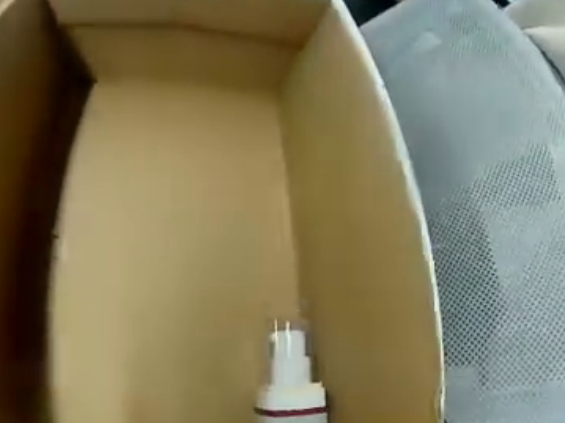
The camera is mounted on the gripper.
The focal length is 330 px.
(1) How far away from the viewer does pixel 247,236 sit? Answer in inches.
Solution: 7
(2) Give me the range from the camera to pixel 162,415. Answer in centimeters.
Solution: 12
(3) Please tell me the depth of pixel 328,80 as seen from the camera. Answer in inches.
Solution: 6
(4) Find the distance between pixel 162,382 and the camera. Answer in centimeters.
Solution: 12
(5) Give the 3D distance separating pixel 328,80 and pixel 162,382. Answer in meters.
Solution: 0.17
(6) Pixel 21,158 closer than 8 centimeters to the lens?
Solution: no
